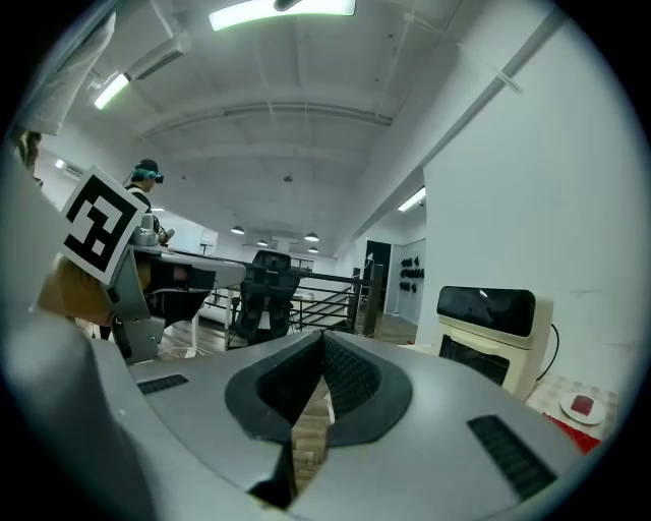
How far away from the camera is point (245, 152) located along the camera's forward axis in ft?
8.877

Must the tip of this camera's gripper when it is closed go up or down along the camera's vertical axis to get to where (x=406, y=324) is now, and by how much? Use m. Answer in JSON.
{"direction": "down", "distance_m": 1.616}

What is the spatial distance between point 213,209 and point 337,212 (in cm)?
452.5

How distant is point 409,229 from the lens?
3924 millimetres

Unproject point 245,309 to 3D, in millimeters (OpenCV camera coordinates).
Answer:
(-672, 470, 1186)

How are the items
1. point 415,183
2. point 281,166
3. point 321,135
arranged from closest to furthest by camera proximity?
point 415,183 < point 321,135 < point 281,166

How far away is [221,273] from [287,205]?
16.474 ft

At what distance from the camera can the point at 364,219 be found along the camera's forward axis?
9.106 feet

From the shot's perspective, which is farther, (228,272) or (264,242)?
(264,242)

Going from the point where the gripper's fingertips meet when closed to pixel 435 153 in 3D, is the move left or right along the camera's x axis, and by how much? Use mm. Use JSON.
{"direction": "right", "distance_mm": 926}

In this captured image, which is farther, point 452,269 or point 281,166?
point 281,166

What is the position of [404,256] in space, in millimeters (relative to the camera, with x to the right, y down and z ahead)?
(2268, 64, 4098)

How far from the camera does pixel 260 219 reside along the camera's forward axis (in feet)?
18.335

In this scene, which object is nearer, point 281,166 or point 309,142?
point 309,142

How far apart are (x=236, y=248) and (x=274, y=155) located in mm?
3716

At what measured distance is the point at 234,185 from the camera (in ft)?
12.563

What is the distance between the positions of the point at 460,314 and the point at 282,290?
1.201 m

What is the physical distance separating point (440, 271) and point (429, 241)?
263 mm

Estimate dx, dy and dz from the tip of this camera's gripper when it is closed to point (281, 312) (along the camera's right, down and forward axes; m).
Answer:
(-0.375, 0.460, 1.174)

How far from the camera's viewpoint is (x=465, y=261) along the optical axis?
27.82 inches

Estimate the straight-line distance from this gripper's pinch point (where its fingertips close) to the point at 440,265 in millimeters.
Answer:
1133

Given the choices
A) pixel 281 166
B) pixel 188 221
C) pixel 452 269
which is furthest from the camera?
pixel 188 221

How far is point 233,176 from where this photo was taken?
136.28 inches

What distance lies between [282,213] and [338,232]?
6.848 feet

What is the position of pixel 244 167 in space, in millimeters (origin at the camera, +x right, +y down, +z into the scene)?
(-1913, -2089, 3155)

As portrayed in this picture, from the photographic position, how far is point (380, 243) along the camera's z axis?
4.295 m

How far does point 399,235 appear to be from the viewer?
4162 millimetres
